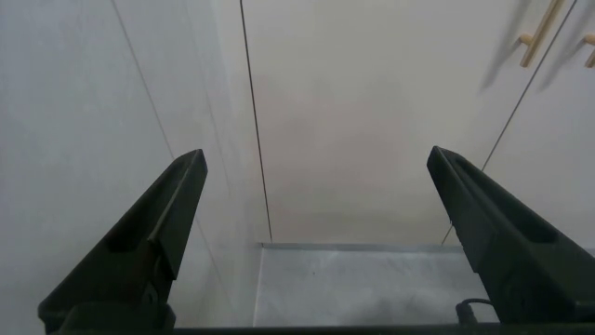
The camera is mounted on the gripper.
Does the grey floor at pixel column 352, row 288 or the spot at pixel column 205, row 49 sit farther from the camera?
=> grey floor at pixel column 352, row 288
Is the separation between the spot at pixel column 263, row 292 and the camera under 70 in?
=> Yes.
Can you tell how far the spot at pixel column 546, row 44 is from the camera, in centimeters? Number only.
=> 37.5
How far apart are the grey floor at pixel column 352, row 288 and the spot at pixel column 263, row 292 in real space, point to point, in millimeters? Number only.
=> 215
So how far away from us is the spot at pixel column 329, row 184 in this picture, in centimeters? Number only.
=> 60.0
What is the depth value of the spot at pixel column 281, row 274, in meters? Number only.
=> 0.755
